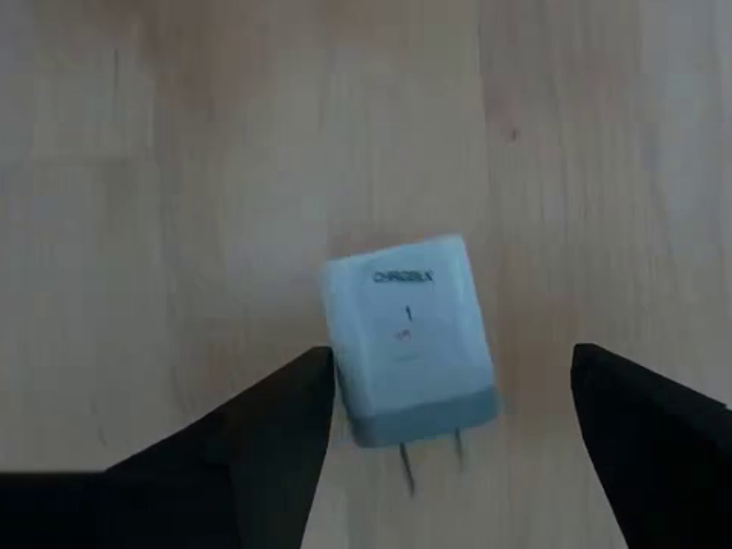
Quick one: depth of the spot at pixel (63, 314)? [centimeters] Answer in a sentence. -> The spot at pixel (63, 314) appears at a camera distance of 13.4 cm.
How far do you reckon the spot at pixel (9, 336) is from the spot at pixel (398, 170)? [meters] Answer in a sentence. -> The real-world distance between the spot at pixel (9, 336) and the spot at pixel (398, 170) is approximately 0.111 m.
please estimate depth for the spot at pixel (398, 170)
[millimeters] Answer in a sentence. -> The distance between the lens and the spot at pixel (398, 170) is 129 mm.
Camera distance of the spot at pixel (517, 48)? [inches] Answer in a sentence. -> The spot at pixel (517, 48) sits 5.0 in from the camera.
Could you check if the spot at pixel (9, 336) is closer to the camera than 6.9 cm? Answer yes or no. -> No.
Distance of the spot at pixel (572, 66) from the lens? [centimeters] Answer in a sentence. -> The estimated depth of the spot at pixel (572, 66) from the camera is 12.7 cm.
